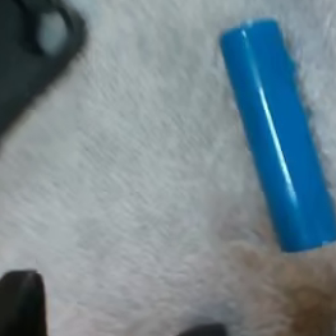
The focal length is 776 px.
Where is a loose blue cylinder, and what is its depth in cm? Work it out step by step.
Location: (280, 134)
Edge pixels: (248, 23), (312, 248)
Apparent size = √((312 − 248)² + (248 − 23)²) = 234 px
True size ≈ 6.4 cm
Distance = focal length × true size ÷ apparent size = 776 × 6.4 ÷ 234 = 21.2 cm
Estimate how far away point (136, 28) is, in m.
0.24
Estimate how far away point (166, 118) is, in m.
0.24
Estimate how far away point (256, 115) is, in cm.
21.6
